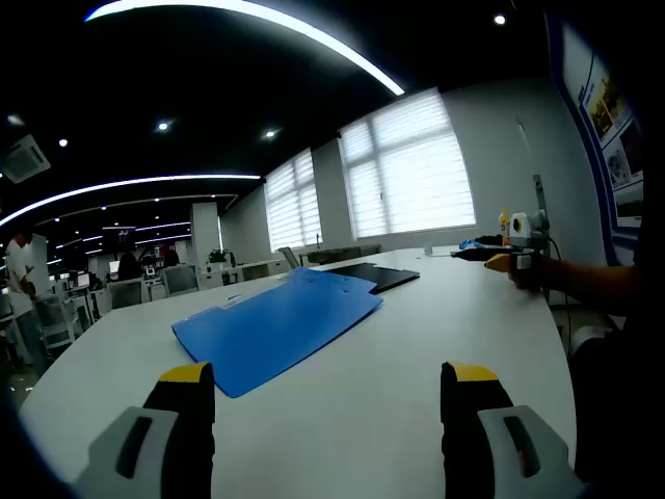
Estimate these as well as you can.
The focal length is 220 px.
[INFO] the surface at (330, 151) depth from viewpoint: 318 cm.
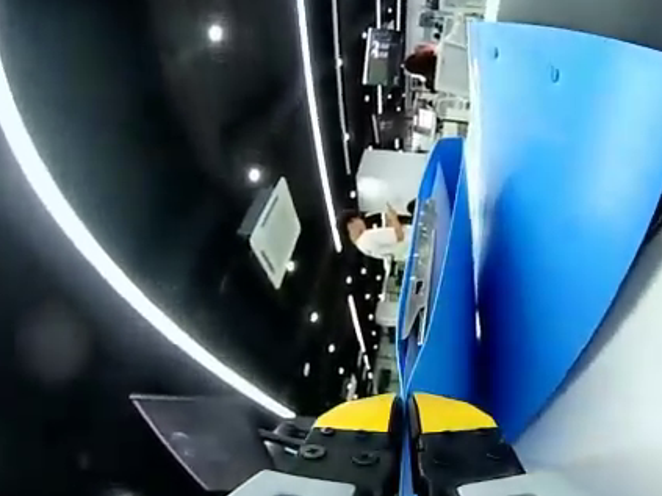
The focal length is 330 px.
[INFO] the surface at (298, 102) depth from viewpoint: 387 cm.
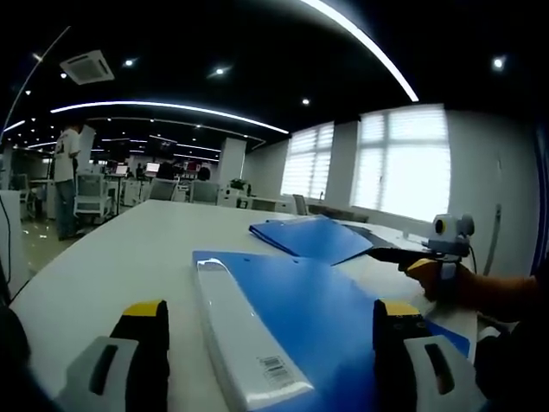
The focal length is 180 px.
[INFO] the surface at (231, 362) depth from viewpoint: 7 cm.
